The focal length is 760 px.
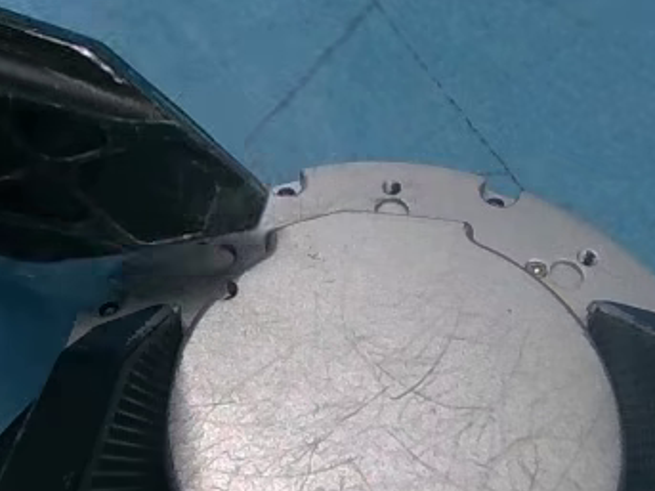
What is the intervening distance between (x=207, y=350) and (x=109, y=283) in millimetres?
21

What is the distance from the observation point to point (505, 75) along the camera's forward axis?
0.185 metres

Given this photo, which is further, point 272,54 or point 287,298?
point 272,54

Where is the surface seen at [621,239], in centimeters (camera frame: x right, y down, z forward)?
(6.2, -0.1, 16.1)

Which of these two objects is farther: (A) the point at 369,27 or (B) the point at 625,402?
(A) the point at 369,27

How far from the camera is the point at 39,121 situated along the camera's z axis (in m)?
0.084

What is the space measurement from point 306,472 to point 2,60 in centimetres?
5.7

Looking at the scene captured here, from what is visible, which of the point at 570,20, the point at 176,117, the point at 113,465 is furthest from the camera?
the point at 570,20

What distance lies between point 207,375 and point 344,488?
0.022 m

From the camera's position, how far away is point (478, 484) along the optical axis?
8.6 centimetres

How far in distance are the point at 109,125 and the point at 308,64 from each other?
0.104 meters

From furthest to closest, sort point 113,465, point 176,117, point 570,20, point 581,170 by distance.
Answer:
1. point 570,20
2. point 581,170
3. point 176,117
4. point 113,465

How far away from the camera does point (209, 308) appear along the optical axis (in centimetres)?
10.1

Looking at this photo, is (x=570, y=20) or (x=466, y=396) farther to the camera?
(x=570, y=20)

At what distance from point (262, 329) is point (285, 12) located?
0.117 m

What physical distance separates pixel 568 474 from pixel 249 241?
0.170 ft

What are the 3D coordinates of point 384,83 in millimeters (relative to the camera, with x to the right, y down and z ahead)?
(14, -39, 181)

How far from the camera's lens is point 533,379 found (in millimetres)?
94

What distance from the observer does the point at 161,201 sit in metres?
0.095

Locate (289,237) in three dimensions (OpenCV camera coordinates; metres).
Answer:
(-0.005, -0.001, 0.107)

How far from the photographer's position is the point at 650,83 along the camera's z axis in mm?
186

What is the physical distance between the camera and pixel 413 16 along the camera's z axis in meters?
0.194

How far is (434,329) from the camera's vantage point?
98 millimetres
